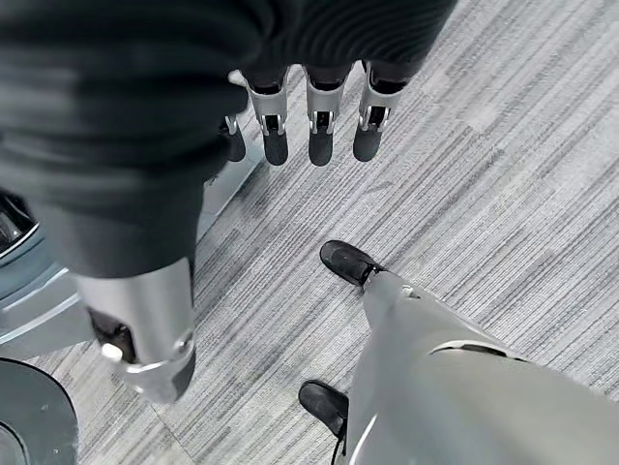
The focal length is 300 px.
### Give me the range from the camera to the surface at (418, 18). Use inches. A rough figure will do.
Approximately 3 inches

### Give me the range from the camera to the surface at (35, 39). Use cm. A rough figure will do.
Approximately 4 centimeters

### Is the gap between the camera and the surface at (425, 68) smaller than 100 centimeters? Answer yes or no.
Yes

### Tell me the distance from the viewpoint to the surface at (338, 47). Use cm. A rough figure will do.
Approximately 7 centimeters

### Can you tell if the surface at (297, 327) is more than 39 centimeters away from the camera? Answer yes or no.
Yes

